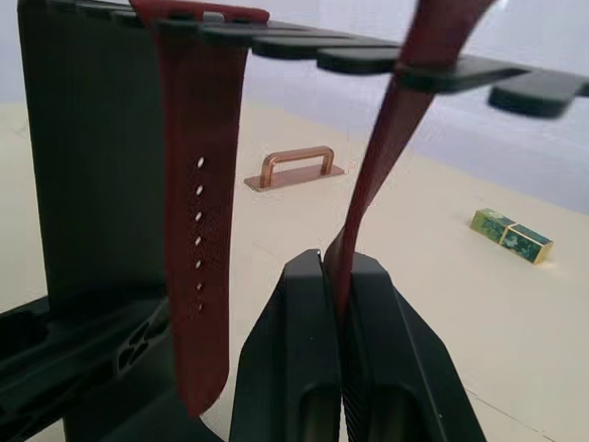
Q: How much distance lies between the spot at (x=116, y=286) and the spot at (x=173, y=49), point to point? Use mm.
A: About 82 mm.
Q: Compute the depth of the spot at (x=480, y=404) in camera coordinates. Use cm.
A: It's roughly 22.3 cm from the lens.
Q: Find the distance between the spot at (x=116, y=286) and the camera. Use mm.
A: 122 mm or so.
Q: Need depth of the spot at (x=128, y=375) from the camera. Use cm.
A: The spot at (x=128, y=375) sits about 12.5 cm away.
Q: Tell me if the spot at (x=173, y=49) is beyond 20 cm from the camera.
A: no
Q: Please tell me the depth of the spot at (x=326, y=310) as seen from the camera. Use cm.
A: The camera is 6.7 cm from the spot at (x=326, y=310).
